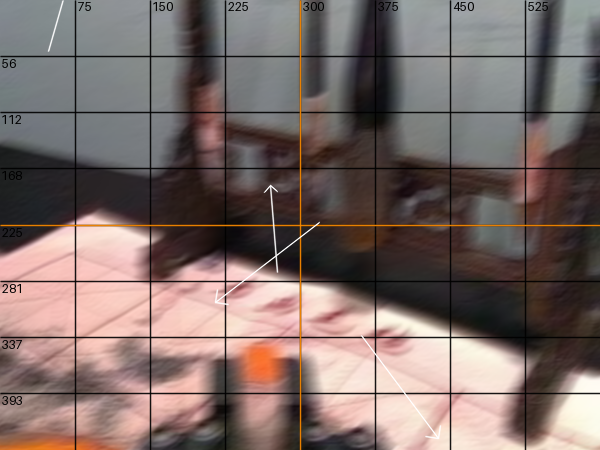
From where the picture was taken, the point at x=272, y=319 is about 393 mm away.
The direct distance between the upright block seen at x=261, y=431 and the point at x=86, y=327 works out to 272 mm.
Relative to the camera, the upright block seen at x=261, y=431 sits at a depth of 144 mm.
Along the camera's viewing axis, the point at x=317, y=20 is 338 mm out.
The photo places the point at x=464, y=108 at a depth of 453 mm.
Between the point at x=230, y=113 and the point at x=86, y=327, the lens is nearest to the point at x=86, y=327.
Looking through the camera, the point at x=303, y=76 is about 511 mm away.
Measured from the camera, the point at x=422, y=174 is 343 mm away.
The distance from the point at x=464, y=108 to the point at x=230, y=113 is 207 mm.
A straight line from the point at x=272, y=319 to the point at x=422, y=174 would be 127 mm long.
